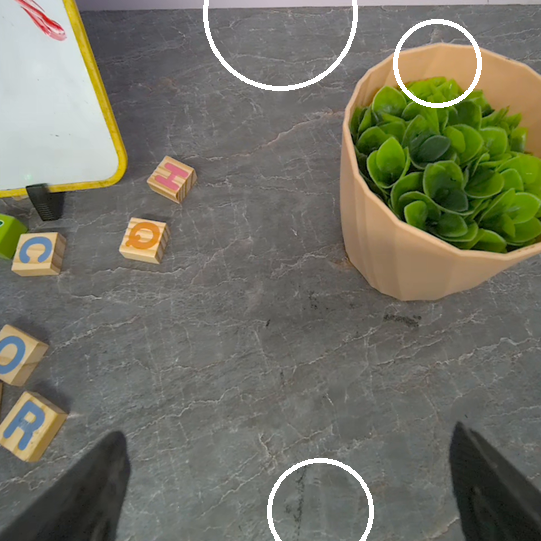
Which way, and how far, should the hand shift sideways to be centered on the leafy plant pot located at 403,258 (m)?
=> 0.063 to the right
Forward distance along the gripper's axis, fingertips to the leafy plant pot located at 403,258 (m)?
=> 0.119
